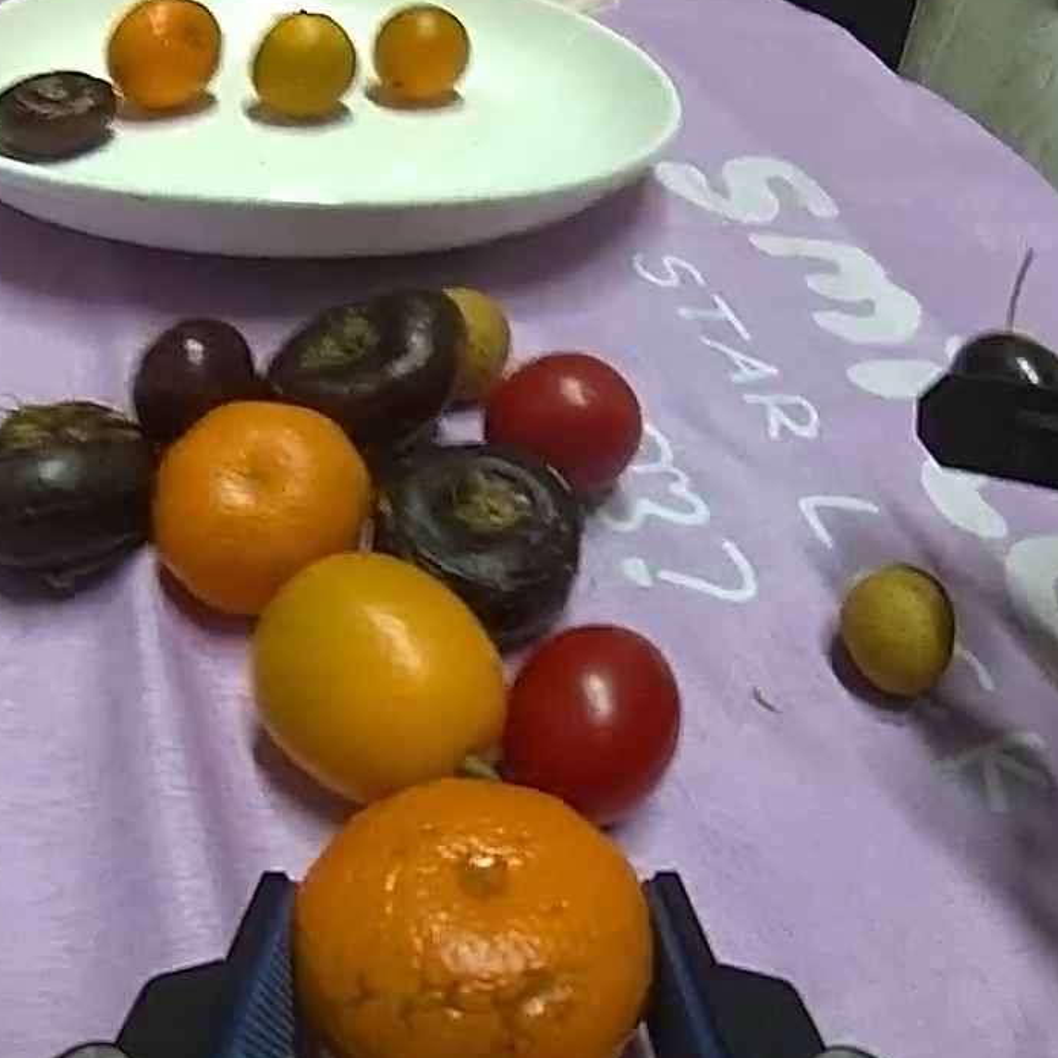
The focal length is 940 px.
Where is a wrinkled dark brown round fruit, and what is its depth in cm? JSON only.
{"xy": [477, 518], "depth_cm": 16.3}
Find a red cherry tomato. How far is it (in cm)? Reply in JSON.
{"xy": [591, 724], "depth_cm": 13.6}
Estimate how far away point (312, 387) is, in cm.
17.0
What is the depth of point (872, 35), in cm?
128.3
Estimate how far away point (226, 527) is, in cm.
14.8
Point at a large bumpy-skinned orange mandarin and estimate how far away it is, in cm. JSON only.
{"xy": [472, 953], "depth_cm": 9.6}
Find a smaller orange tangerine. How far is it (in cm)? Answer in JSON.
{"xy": [258, 509], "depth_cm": 14.8}
